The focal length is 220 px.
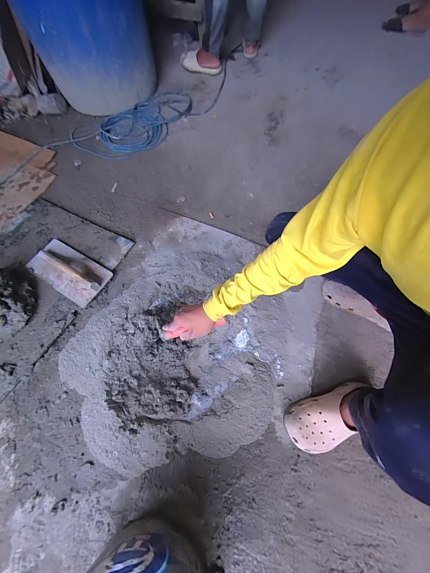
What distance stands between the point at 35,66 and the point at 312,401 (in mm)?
1839

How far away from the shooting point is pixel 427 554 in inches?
18.70

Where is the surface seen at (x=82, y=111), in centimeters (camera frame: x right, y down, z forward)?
(-67.9, -90.0, 113.2)

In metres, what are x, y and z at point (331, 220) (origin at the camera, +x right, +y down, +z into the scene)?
(0.162, -0.092, 0.308)

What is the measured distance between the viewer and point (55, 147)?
3.524ft

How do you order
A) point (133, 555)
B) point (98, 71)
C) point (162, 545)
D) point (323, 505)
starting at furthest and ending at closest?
1. point (98, 71)
2. point (323, 505)
3. point (162, 545)
4. point (133, 555)

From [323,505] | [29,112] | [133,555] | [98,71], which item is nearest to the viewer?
[133,555]

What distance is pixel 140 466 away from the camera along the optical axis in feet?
1.816

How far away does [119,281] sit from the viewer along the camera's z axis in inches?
30.91

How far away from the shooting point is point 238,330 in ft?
2.194

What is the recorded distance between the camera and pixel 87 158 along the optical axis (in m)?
1.040

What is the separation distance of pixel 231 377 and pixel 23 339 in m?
0.665

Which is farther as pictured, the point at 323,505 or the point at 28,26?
the point at 28,26

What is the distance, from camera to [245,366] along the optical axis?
0.616 metres

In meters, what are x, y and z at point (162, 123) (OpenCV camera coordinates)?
(-0.260, -0.799, 1.085)

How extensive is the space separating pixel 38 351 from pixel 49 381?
103mm

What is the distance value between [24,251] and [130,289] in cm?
46.1

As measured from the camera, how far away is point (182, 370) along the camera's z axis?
648 mm

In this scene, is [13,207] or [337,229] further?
[13,207]

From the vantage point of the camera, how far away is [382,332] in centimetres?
68.3

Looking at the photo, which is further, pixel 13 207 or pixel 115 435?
pixel 13 207

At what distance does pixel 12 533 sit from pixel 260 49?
2.498 metres

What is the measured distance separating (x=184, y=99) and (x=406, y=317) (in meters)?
1.398
